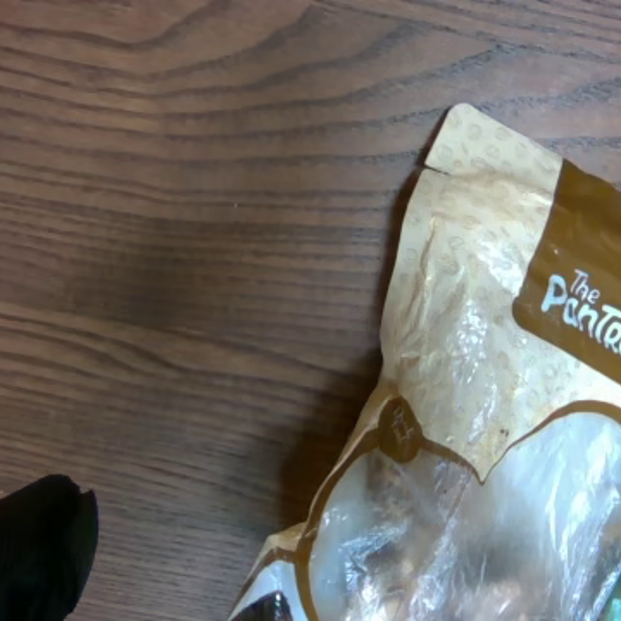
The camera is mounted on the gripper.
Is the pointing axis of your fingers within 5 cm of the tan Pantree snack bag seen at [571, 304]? no
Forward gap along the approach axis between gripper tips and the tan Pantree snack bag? 9.4 cm
